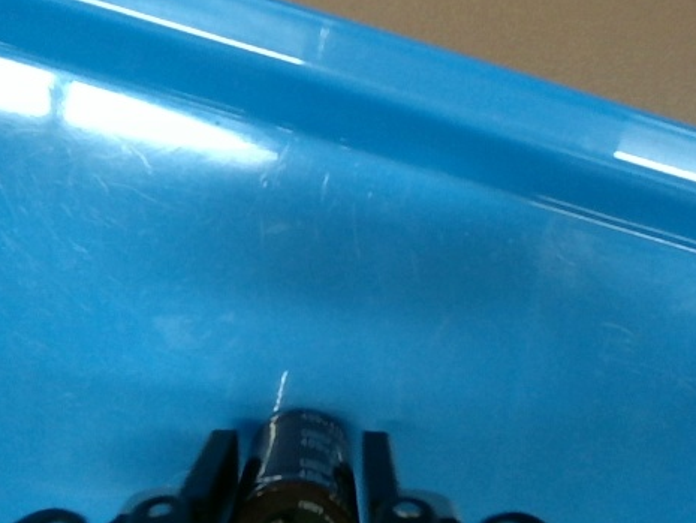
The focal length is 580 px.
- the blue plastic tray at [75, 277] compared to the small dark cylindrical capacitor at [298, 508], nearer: small dark cylindrical capacitor
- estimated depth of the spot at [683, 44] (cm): 15.9
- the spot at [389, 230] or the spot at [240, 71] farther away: spot at [389, 230]
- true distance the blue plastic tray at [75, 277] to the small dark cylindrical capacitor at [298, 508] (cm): 8.6
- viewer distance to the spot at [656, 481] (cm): 17.5
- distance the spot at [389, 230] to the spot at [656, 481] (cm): 11.2
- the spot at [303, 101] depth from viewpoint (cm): 14.0
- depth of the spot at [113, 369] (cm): 16.1
